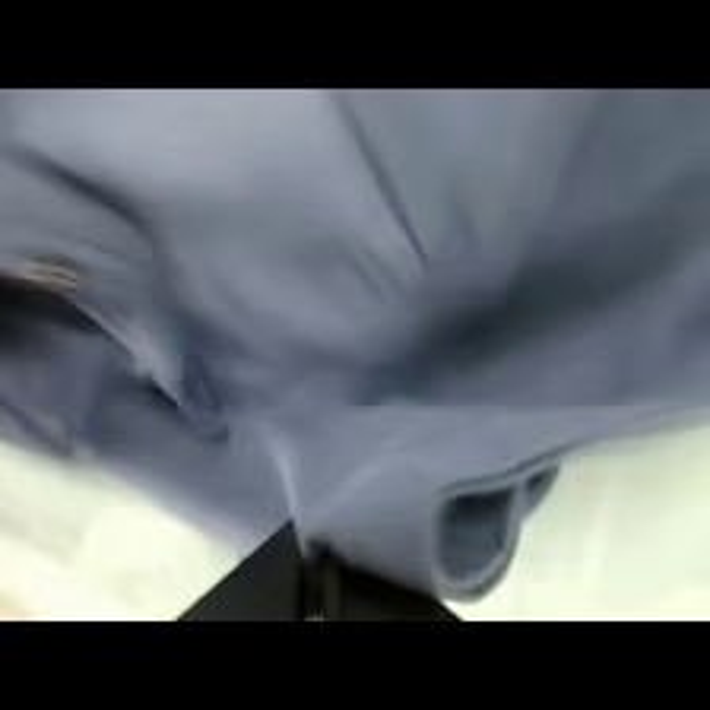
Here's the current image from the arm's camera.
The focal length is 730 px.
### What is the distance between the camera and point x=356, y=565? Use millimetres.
157

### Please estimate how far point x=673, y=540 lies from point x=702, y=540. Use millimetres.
9

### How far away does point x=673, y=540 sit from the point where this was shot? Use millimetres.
264

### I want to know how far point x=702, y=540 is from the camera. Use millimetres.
258

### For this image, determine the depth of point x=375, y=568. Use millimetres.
156

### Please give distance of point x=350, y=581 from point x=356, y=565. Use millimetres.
8

